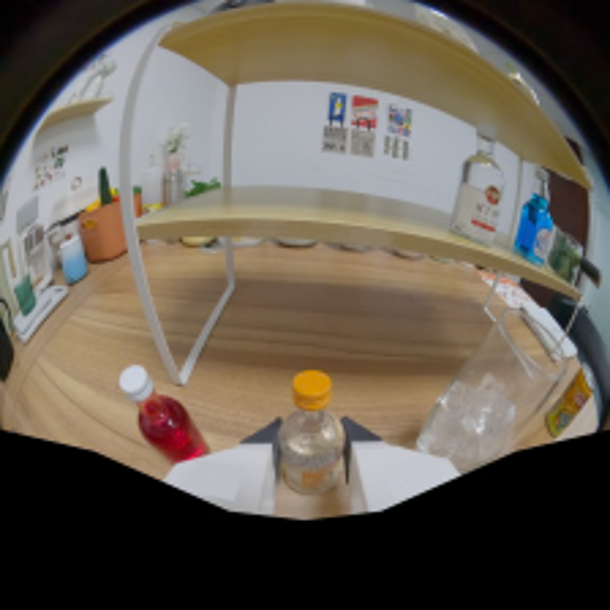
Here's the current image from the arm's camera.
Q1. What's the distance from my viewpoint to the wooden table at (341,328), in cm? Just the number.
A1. 30.2

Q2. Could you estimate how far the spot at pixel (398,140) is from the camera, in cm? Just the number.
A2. 143.8

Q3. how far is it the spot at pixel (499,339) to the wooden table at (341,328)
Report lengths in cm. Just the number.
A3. 22.1

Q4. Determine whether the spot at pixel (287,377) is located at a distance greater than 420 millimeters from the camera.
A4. nope

